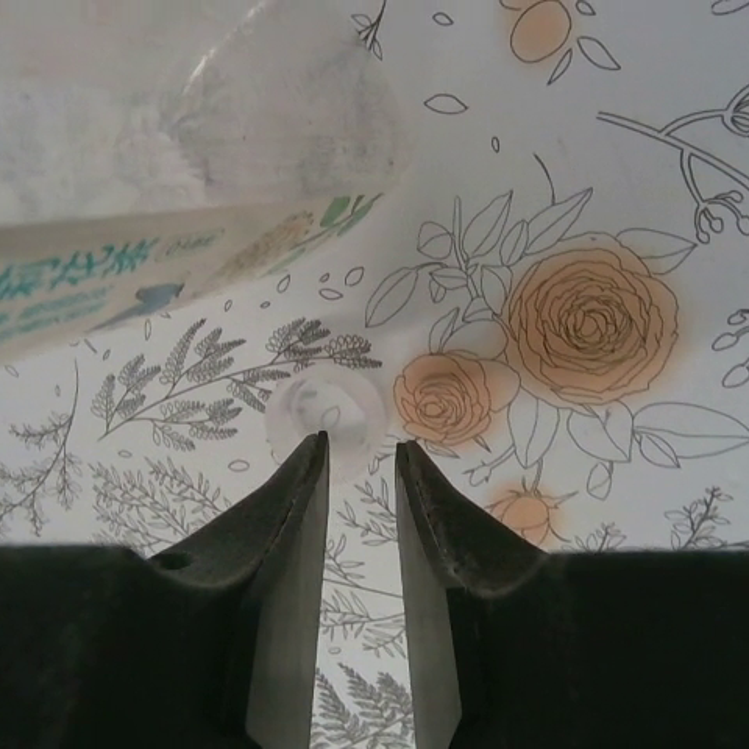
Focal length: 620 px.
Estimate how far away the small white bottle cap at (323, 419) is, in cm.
18.8
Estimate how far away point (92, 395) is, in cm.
21.2
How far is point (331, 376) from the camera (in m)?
0.175
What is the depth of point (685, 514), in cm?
14.9
